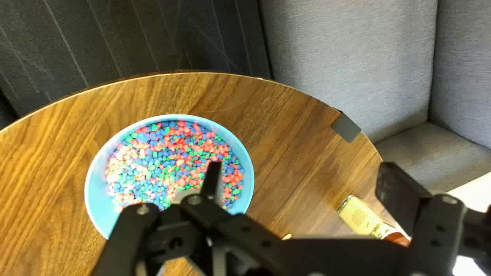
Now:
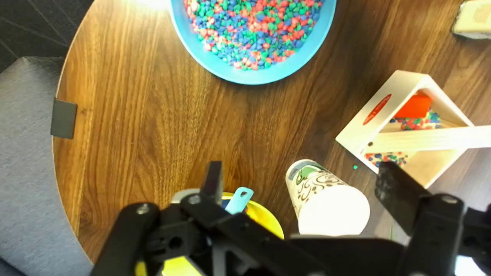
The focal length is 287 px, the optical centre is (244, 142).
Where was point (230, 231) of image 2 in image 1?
on the gripper
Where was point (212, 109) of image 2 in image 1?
hidden
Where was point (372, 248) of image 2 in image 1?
on the gripper
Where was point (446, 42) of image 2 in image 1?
[332, 219]
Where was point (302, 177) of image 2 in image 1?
out of view
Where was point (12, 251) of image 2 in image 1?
out of view
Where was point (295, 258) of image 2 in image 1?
on the gripper
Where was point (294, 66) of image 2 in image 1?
hidden
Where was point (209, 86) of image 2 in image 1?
hidden
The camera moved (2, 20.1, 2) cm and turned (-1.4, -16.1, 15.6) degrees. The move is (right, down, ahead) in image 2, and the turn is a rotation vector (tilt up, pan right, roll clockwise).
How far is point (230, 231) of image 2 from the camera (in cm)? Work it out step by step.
Match in image 1: it moves with the camera, so can't triangulate
Depth by eye ≈ 8.9 cm
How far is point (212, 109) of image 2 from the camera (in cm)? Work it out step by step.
Match in image 1: hidden, so can't triangulate
Depth by eye ≈ 39.7 cm
